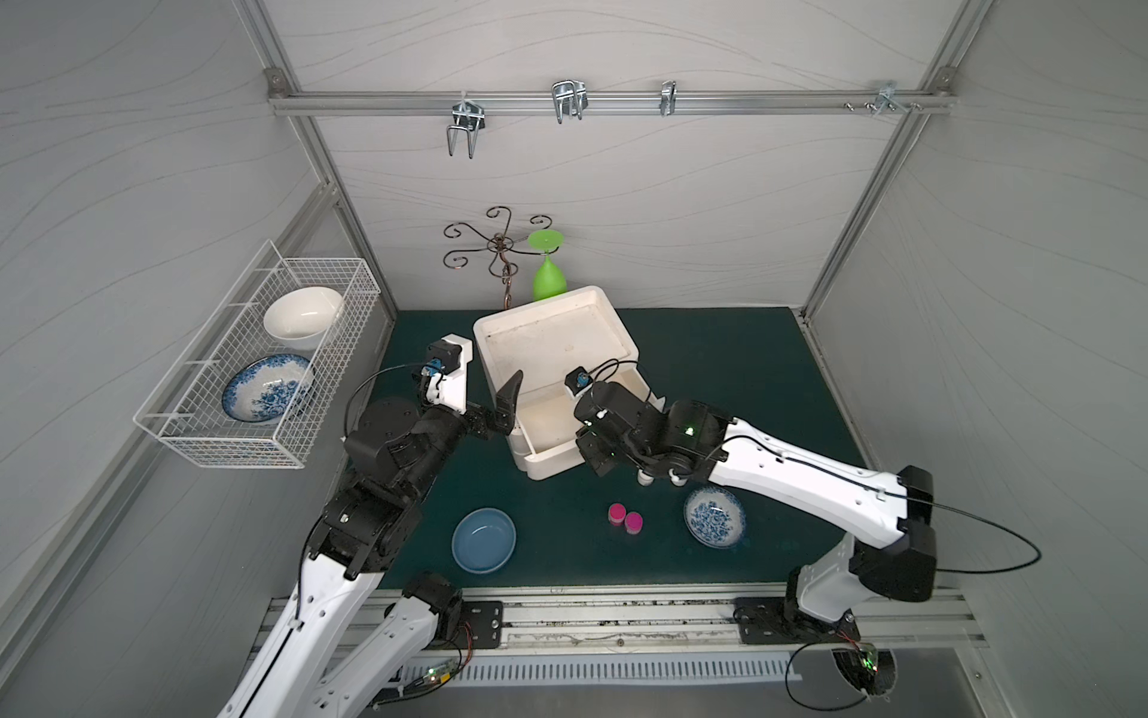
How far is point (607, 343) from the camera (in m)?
0.851
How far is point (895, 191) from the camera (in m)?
0.951
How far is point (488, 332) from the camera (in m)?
0.853
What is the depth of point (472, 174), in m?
0.966
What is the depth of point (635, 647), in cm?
73.0
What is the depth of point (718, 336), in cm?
118.8
